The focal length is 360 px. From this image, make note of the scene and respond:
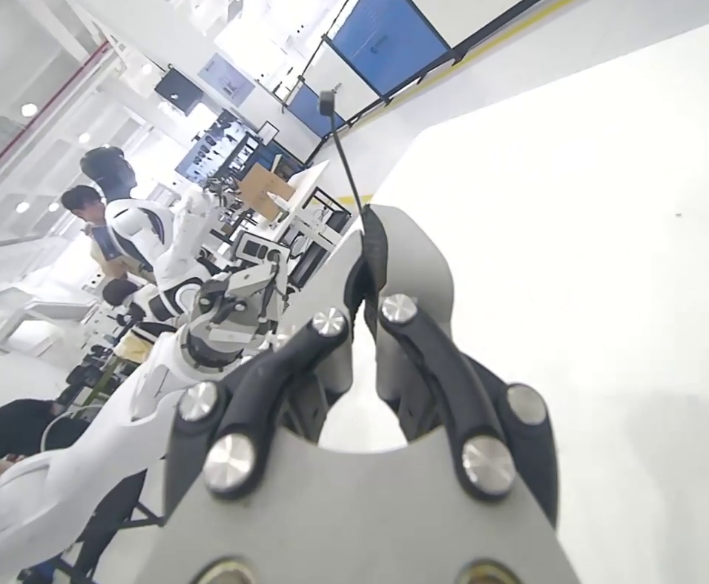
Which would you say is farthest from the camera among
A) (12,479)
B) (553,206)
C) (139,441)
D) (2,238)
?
(2,238)

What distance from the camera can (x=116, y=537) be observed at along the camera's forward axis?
9.651 ft

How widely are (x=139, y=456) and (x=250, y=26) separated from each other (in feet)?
20.904

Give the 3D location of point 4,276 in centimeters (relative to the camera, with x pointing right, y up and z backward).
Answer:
(-548.5, 32.0, -553.6)

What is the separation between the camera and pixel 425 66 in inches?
115.37

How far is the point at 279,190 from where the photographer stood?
1.762 metres

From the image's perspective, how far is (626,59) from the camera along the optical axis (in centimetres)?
32.0

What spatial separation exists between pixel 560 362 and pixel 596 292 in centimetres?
6.0

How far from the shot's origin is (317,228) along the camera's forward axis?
5.585 ft

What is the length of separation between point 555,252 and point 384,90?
4084mm

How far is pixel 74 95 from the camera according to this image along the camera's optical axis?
4708 millimetres

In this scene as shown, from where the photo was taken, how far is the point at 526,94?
0.443 meters

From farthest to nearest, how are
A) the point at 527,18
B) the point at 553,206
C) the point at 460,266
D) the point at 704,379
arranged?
1. the point at 527,18
2. the point at 460,266
3. the point at 553,206
4. the point at 704,379

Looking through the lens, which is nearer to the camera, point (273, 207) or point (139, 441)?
point (139, 441)

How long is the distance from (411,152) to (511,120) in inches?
10.64

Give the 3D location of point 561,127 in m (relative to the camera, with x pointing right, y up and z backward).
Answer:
(0.247, 0.196, -0.350)

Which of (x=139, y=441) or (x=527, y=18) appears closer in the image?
(x=139, y=441)

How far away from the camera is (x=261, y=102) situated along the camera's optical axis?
4306mm

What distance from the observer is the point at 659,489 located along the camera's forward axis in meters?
0.178

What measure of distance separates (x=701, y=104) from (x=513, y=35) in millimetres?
2584

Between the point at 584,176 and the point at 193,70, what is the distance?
4988 millimetres

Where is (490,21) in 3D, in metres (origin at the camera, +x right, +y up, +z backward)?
(1.075, 2.114, -2.195)
